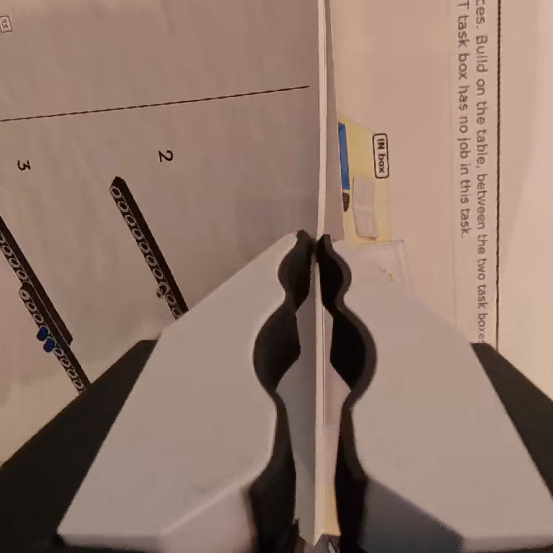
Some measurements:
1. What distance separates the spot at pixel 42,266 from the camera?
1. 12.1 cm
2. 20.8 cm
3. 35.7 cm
2
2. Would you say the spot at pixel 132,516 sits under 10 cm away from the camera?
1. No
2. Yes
2
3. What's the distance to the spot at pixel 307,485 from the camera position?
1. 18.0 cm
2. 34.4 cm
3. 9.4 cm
1
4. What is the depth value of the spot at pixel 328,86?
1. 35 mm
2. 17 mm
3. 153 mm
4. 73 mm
3
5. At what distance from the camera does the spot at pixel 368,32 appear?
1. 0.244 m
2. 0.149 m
2
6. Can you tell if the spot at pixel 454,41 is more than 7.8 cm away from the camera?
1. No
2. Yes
2
